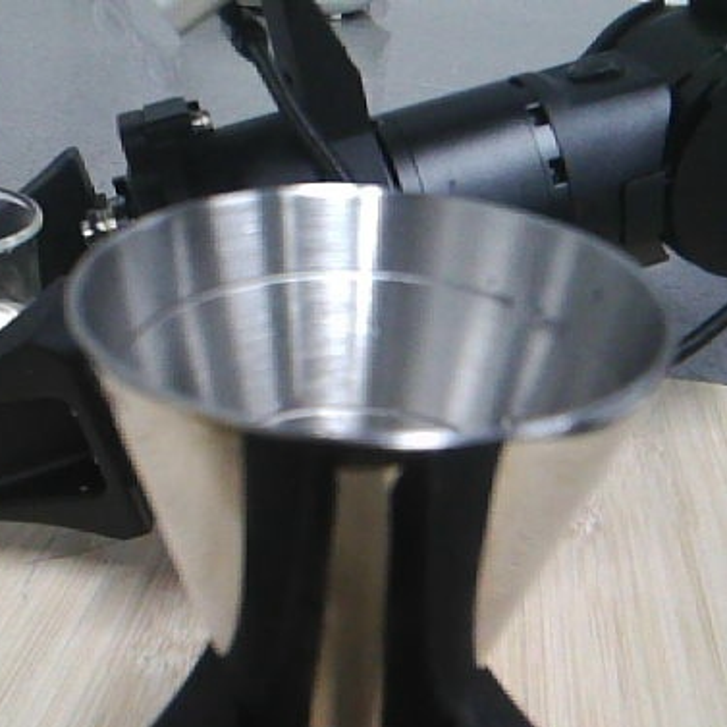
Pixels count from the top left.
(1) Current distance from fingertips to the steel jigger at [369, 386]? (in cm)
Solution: about 4.1 cm
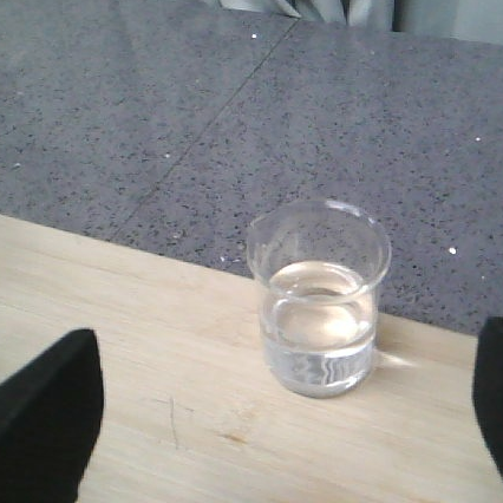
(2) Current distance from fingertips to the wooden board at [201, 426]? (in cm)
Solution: about 11.0 cm
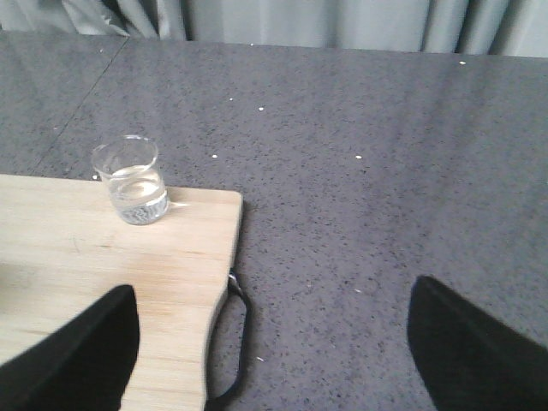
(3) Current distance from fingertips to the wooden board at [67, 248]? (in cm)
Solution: about 27.8 cm
